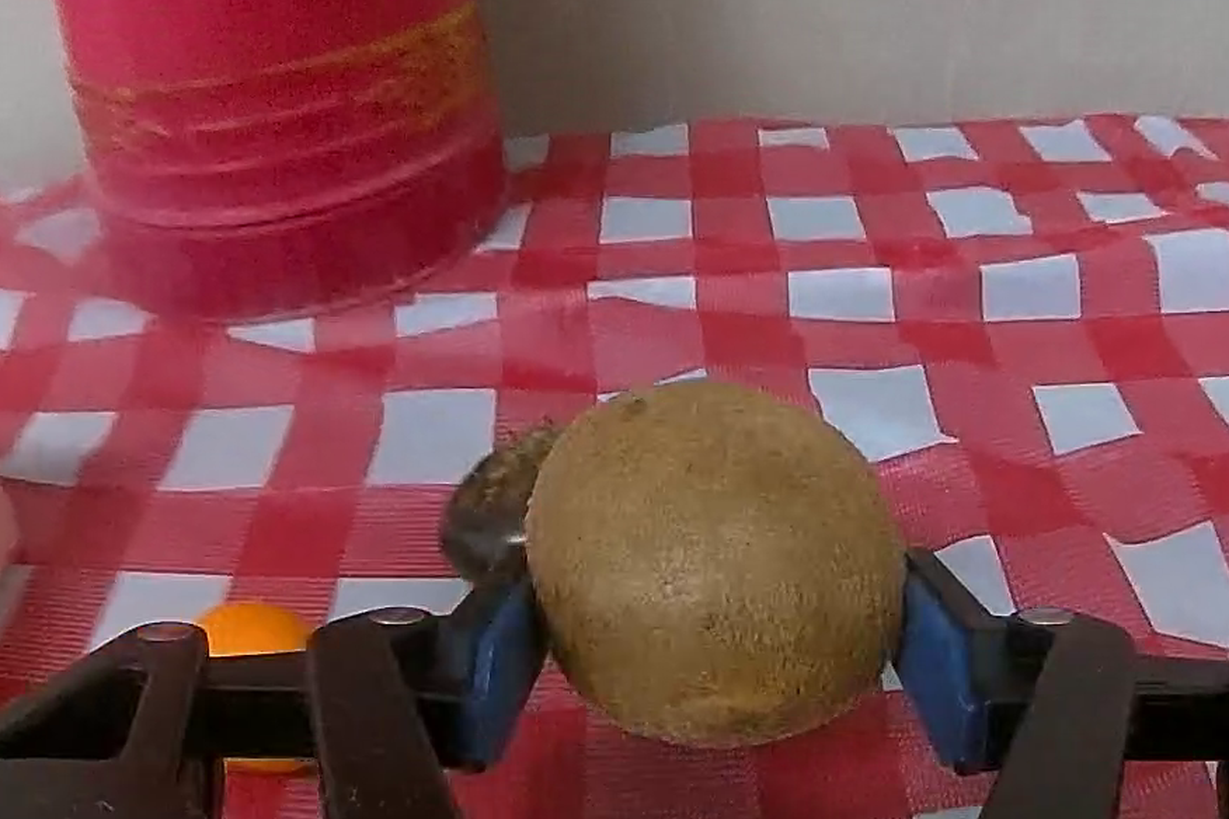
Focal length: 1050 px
### If the brown kiwi at (717, 565) tows the dark fruit at (497, 512) behind it, which way is the pair heading in the image, left or right?
right

### Using a depth slice that isolates whichever of the brown kiwi at (717, 565) and the dark fruit at (497, 512) is nearer, would the slice contain the dark fruit at (497, 512)?
no

### A speaker who always confuses left and right asks for 'the left one' of the brown kiwi at (717, 565) and the dark fruit at (497, 512) in this picture. Which do they actually want, the dark fruit at (497, 512) or the brown kiwi at (717, 565)?
the brown kiwi

### By the rule that equal-sized things look smaller with distance, which of two equal-sized objects at these positions would seem largest, the brown kiwi at (717, 565) or the dark fruit at (497, 512)?
the brown kiwi

